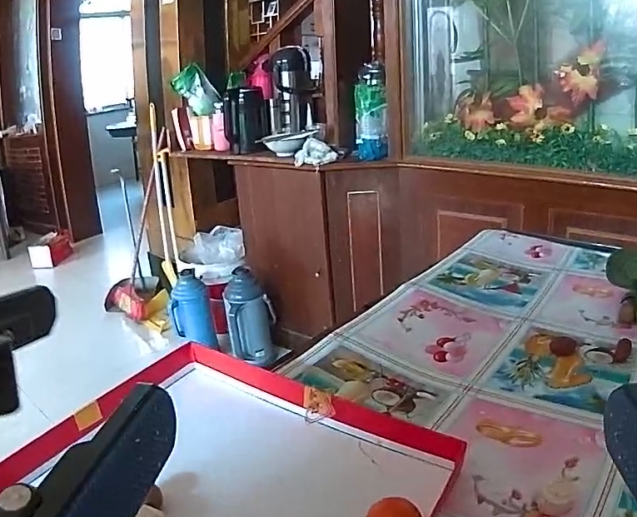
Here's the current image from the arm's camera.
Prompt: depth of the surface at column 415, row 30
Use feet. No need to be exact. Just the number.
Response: 5

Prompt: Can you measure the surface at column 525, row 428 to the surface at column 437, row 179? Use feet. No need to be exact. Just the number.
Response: 4

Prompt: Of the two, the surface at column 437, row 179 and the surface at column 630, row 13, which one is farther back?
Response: surface at column 437, row 179

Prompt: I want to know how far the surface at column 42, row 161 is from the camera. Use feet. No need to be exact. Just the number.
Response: 11

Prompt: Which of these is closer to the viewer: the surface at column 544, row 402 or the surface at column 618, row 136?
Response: surface at column 544, row 402

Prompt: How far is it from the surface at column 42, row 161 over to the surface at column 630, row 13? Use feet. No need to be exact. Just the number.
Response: 12

